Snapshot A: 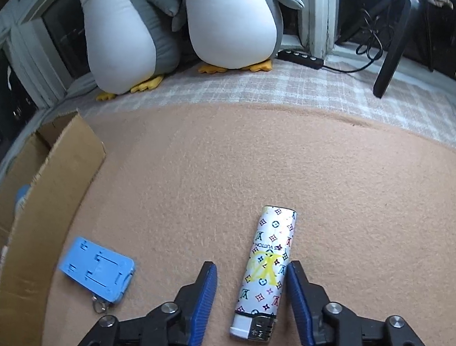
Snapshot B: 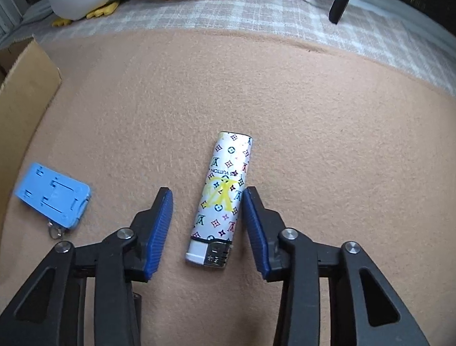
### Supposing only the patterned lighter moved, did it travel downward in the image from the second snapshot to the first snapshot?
yes

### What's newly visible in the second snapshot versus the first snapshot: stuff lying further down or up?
down

